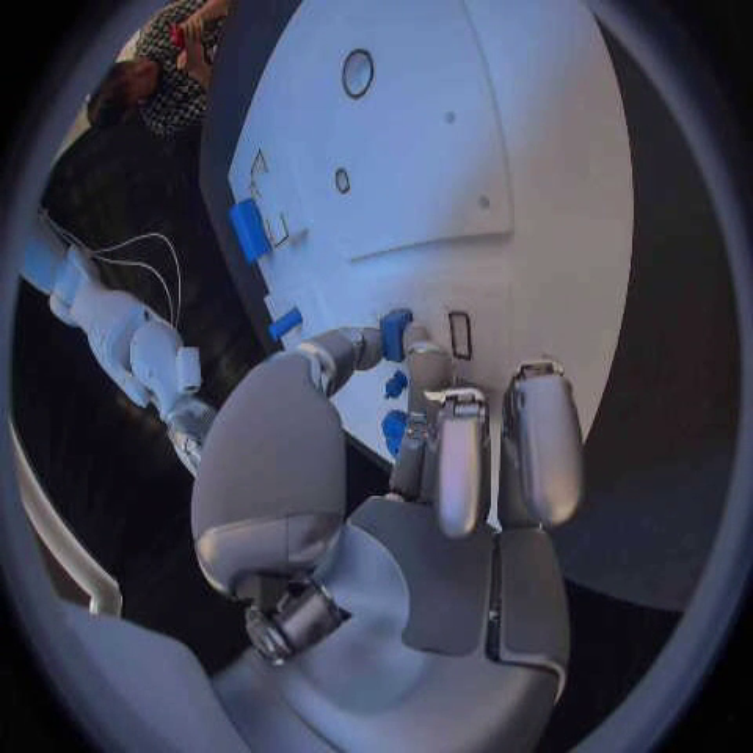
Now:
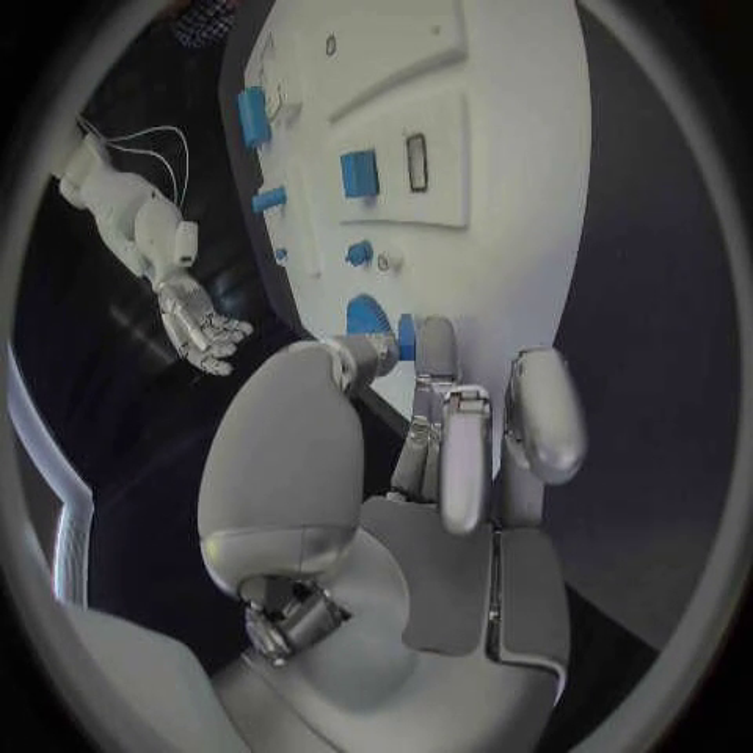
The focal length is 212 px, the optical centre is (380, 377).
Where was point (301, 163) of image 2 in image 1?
[316, 289]
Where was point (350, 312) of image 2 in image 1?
[387, 427]
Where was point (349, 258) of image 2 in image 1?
[387, 393]
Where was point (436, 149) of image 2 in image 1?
[481, 325]
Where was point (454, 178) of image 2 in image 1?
[497, 353]
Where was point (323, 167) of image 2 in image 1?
[345, 301]
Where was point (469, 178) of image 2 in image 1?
[511, 350]
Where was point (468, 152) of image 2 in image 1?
[510, 329]
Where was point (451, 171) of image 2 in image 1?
[494, 347]
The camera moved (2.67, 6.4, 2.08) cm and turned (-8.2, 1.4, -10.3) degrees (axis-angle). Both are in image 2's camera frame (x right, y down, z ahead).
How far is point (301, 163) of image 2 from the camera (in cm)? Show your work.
In image 1: (316, 289)
Lens distortion: too large to triangulate
Depth: about 16.3 cm
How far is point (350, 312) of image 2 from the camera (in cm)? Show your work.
In image 1: (387, 427)
Lens distortion: too large to triangulate
Depth: about 20.3 cm
